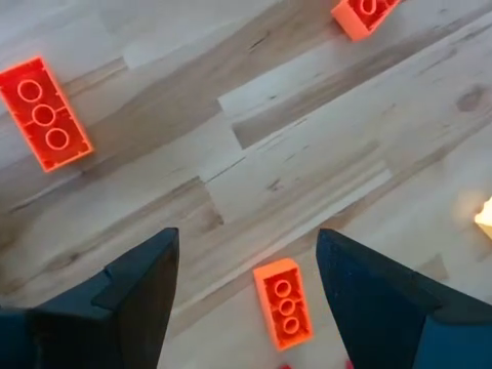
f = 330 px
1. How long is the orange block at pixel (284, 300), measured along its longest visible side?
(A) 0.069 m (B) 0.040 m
A
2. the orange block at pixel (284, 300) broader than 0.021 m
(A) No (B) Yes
B
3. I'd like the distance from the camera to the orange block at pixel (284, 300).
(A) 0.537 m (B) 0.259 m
B
